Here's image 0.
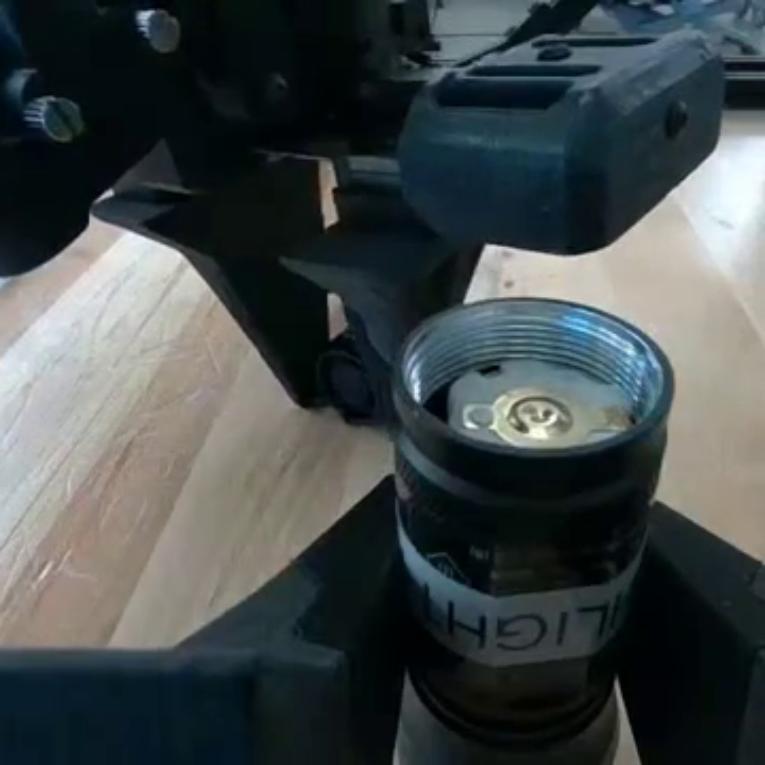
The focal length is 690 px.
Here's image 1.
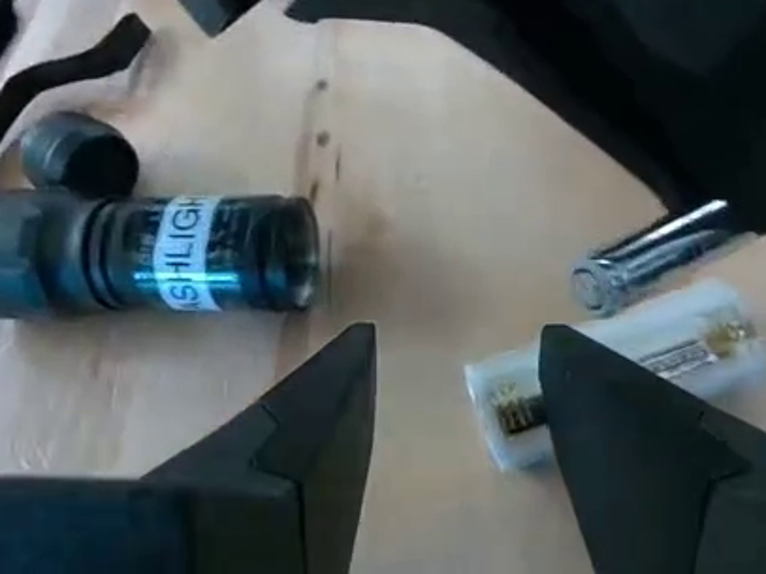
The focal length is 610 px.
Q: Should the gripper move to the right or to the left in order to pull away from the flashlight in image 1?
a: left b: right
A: b
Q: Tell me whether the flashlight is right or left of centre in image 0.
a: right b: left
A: a
